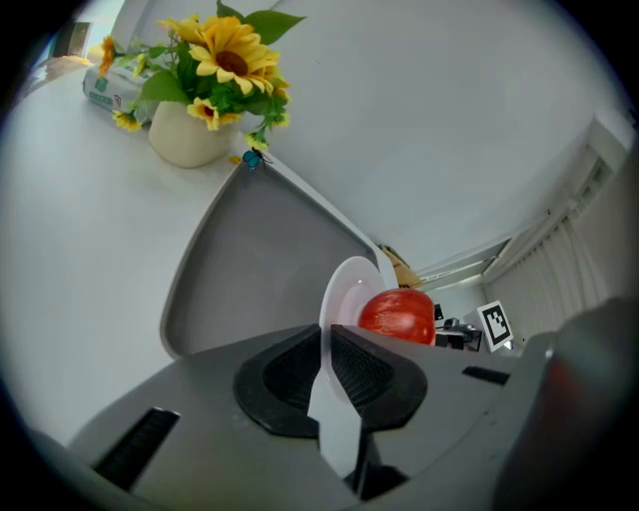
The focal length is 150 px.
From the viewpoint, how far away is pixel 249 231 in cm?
17.0

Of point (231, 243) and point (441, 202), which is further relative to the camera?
point (441, 202)

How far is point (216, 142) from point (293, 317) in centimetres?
23.6

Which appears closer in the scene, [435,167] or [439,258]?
[435,167]

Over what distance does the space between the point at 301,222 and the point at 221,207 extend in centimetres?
12.9

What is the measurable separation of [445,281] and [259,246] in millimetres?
4174

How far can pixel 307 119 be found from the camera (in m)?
0.30

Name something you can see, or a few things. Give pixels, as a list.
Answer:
- pale vase (185, 140)

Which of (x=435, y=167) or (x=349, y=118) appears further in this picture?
(x=435, y=167)

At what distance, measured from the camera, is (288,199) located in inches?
9.57

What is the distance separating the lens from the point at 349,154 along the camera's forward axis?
39.6 centimetres

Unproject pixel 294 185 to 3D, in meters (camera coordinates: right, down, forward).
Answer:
(-0.049, -0.120, 0.248)

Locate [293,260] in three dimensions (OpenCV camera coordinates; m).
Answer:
(-0.040, 0.011, 0.208)

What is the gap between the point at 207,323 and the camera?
0.343 ft

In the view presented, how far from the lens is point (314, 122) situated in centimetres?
31.1

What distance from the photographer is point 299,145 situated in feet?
1.19

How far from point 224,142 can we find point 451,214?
96.6 centimetres

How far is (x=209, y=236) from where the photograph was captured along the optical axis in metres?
0.13
